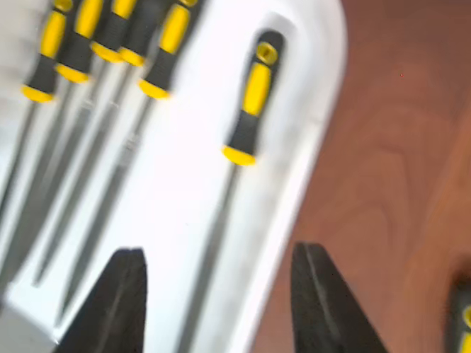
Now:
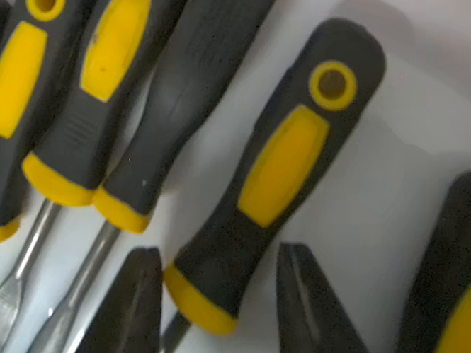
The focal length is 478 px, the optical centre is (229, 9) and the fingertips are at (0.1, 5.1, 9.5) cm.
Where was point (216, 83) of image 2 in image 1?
[166, 5]
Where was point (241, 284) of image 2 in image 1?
[168, 78]
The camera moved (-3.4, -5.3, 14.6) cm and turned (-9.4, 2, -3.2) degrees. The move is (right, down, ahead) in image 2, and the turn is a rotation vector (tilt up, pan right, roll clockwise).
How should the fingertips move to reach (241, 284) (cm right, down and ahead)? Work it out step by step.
Match in image 1: (168, 78)
Lens distortion: small
Corrected for the turn = (168, 78) rotated by (9.4, -2, 3.2) degrees = (150, -5)
Disparity in y = -5 - 284 = -289 px
Pixels from centre = -5 - 9 = -14 px
Depth = (focal length · move down - pixels from centre · move ahead) / disparity = (478 · (-5.3) - (-14) · 14.6) / (-289) = (-2533.4 - (-204.4)) / (-289) = -2329 / (-289) = 8.1 cm
Right of the camera ≈ 0.2 cm
Down from the camera ≈ 4.3 cm
From the fingertips = (right, down, depth) - fingertips = (0.2, 4.3, 8.1) - (0.1, 5.1, 9.5) = (0.1, -0.8, -1.4) cm
Is that point where the fingertips would close? maybe
